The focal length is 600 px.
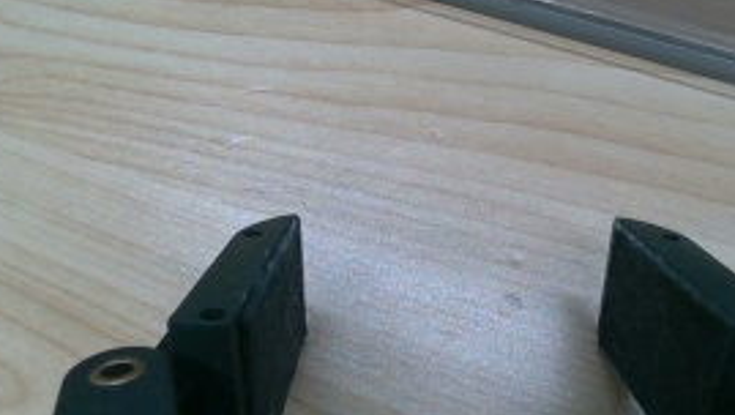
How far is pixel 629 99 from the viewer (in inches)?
5.24

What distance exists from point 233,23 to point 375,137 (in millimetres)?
51

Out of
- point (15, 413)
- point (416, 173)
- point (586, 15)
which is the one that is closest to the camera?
point (15, 413)

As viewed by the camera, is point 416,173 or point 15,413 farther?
point 416,173

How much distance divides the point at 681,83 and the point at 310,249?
9.4cm

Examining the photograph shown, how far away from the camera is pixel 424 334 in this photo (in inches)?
4.16

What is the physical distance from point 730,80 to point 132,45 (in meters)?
0.14

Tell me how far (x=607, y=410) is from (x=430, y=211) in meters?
0.05

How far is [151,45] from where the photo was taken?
0.492 ft

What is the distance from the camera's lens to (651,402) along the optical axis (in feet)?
0.25

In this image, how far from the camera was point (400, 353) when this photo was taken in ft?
0.34

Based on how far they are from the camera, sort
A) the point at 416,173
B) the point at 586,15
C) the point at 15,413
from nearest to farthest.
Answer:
the point at 15,413
the point at 416,173
the point at 586,15

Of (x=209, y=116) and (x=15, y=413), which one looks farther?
(x=209, y=116)

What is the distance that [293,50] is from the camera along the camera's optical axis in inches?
5.77

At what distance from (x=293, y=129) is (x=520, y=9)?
65 millimetres

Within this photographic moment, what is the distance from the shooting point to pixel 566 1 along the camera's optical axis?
149 millimetres

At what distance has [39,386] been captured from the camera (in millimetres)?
105

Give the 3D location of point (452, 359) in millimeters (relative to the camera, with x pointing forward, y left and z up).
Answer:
(103, -15, -27)

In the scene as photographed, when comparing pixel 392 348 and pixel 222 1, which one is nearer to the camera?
pixel 392 348

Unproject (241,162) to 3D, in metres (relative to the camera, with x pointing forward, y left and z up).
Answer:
(0.129, 0.026, 0.009)

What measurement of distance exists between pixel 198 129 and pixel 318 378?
63 mm

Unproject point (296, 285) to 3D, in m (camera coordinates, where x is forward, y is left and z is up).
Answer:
(0.090, 0.011, -0.012)

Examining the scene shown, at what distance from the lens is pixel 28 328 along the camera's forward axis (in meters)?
0.11
